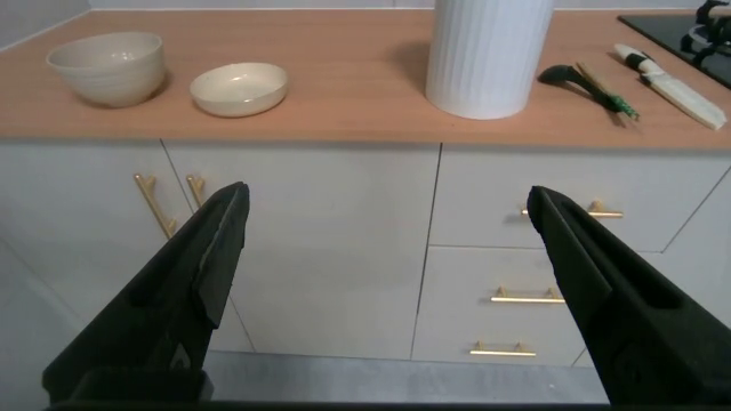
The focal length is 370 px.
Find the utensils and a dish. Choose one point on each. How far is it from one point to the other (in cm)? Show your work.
Utensils: at (594, 88), depth ≈ 48.8 cm
Dish: at (239, 88), depth ≈ 51.8 cm
Offset across the image ≈ 47.7 cm
Depth offset = 51.8 - 48.8 = 3.0 cm
Distance = sqrt(offset across the image^2 + depth offset^2) = sqrt(47.7^2 + 3.0^2) = 47.8 cm
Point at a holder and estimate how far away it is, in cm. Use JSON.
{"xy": [487, 57], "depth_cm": 40.4}
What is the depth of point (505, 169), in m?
0.477
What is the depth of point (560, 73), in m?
0.510
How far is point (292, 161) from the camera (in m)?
0.480
